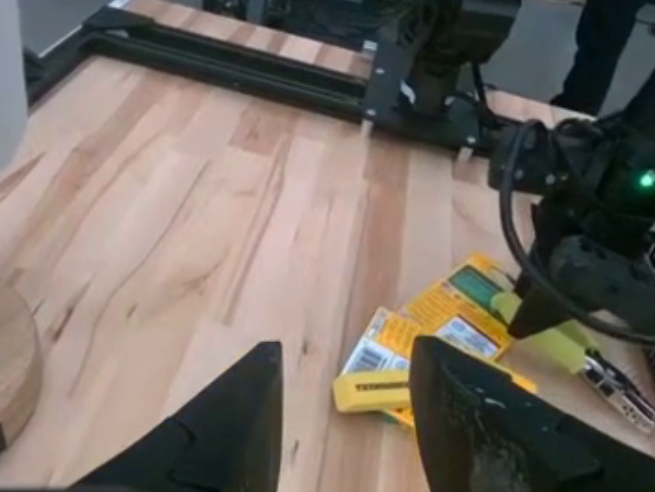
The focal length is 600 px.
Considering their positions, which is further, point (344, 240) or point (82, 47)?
point (82, 47)

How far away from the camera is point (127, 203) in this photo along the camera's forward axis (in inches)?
18.94

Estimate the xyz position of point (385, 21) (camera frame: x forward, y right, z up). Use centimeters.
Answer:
(273.2, 25.5, 100.8)

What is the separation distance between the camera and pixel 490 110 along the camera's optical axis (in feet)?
2.27

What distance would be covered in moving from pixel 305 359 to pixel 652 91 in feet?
0.88

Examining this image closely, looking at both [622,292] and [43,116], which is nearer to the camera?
[622,292]

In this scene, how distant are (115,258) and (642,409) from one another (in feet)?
1.29

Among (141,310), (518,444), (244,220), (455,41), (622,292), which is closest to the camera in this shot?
(518,444)

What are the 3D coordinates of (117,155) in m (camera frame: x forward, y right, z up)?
(0.525, -0.186, 0.080)

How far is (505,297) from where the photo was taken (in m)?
0.47

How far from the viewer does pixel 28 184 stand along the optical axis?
18.54 inches

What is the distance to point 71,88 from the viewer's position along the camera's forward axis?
59.3 centimetres

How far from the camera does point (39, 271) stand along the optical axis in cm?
40.6

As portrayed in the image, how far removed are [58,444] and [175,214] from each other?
21.4 centimetres

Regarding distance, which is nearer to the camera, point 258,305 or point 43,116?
point 258,305

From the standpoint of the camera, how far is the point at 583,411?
42.5 centimetres

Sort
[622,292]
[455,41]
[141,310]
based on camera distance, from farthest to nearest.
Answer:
[455,41]
[141,310]
[622,292]

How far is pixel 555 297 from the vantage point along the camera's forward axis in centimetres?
34.9

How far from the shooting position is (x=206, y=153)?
0.56 metres

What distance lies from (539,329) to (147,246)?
0.953 feet

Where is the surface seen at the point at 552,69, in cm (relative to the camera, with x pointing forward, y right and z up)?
(285.4, 104.0, 81.9)

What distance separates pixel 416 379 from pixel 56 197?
1.430 ft

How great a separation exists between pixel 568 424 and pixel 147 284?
381mm
